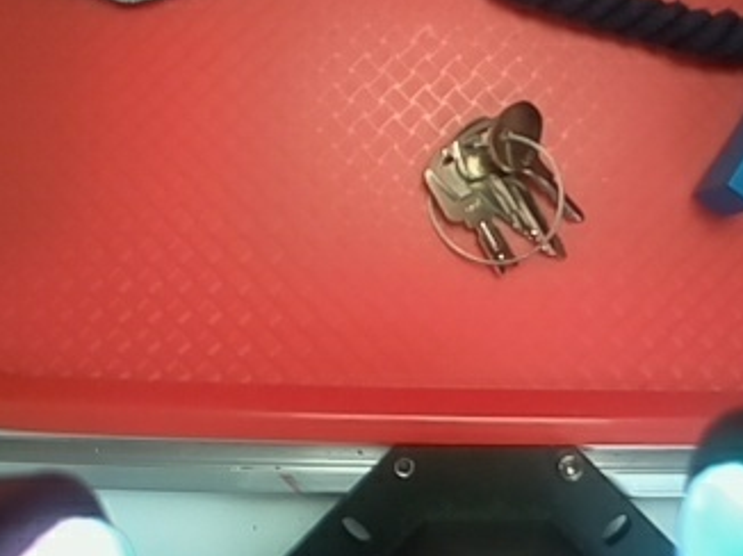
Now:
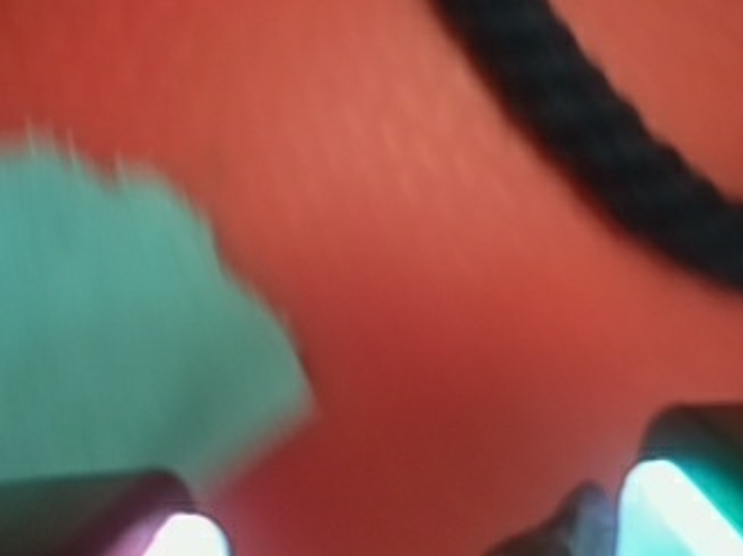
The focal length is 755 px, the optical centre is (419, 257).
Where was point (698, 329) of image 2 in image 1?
[469, 8]
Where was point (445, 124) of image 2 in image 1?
out of view
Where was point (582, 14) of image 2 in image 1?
out of view
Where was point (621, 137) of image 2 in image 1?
out of view
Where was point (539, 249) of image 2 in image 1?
out of view
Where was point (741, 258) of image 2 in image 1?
out of view
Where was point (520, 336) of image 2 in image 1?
out of view
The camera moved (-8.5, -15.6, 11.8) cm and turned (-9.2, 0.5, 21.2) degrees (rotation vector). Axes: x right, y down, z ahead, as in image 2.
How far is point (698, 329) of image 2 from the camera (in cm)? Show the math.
Match in image 1: (469, 8)
Lens distortion: small
Corrected for the turn = (469, 8) rotated by (9.2, -0.5, -21.2) degrees = (343, -133)
Parallax in y = -133 - 329 = -462 px
Pixels from centre = -133 - 257 = -390 px
Depth = (focal length × move down - pixels from centre × move ahead) / parallax = (755 × (-15.6) - (-390) × 11.8) / (-462) = (-11778 - (-4602)) / (-462) = -7176 / (-462) = 15.5 cm
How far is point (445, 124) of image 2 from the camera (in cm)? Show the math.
Match in image 1: out of view, so can't triangulate
Estimated depth ≈ 14.9 cm
